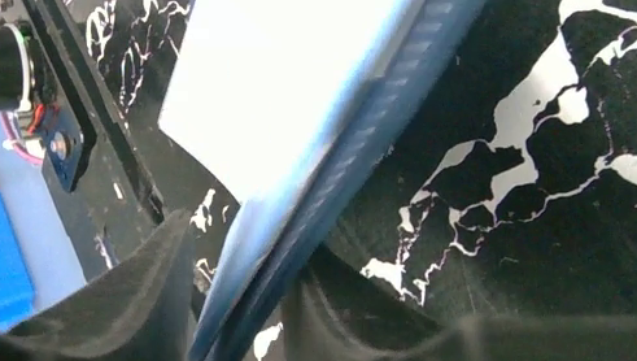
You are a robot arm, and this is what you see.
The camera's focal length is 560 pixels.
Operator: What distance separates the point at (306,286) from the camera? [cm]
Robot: 9.5 cm
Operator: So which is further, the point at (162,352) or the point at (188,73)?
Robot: the point at (188,73)
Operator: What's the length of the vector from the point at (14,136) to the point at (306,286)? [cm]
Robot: 46.8 cm
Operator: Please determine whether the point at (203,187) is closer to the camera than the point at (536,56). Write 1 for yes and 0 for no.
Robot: 0
